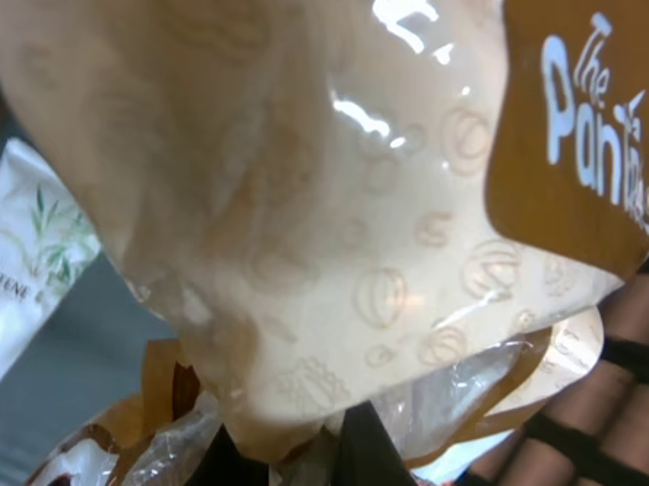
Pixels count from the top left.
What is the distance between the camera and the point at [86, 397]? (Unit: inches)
approximately 11.5 inches
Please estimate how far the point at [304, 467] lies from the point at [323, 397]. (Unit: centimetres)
approximately 1.1 centimetres
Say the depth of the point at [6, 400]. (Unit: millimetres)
approximately 276 millimetres
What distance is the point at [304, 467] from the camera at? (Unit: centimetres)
approximately 6.5 centimetres
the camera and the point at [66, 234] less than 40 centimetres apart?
yes
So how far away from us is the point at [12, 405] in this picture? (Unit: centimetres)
approximately 27.8 centimetres
